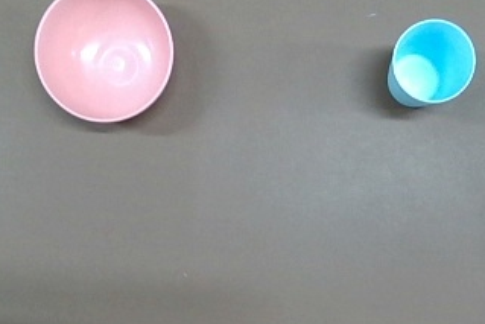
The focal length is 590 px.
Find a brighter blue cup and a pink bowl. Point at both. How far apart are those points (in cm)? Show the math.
Brighter blue cup: at (432, 67), depth ~ 60.6 cm
Pink bowl: at (104, 41), depth ~ 59.4 cm
Gap in the image plane ~ 33.6 cm
Depth gap = 60.6 - 59.4 = 1.2 cm
Distance = sqrt(gap in the image plane**2 + depth gap**2) = sqrt(33.6**2 + 1.2**2) = 33.6 cm
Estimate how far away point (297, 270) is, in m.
0.627
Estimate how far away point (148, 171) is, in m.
0.619
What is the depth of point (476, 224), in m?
0.625
